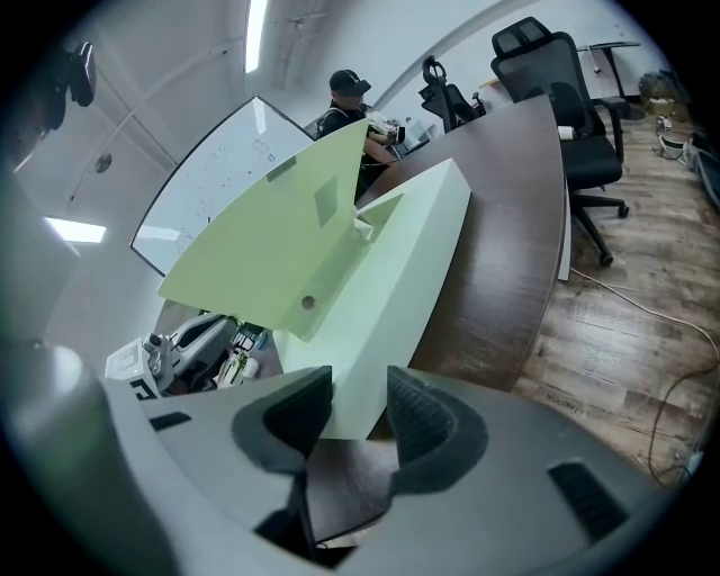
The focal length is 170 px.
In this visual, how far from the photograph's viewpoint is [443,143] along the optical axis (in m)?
0.42

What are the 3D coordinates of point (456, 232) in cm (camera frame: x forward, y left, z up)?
(16.6, -10.4, 5.6)

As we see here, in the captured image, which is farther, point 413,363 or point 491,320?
point 413,363

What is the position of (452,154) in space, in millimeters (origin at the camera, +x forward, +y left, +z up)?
(316, -220, 309)

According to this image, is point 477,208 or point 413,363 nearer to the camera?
point 413,363

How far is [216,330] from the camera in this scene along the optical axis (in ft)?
0.55

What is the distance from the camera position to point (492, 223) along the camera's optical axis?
14.3cm

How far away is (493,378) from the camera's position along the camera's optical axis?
0.08m

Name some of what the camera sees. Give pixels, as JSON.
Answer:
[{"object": "small round stud", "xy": [306, 303]}]

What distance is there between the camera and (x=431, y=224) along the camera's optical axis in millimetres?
147

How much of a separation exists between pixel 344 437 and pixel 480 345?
12.1 cm

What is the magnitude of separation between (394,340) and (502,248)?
0.12 m

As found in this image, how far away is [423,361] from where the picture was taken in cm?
12.3

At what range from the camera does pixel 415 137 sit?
2.10m

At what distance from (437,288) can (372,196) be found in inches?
23.54

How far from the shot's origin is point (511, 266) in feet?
0.35

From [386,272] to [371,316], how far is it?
3.9 centimetres

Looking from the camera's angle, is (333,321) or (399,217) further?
(399,217)
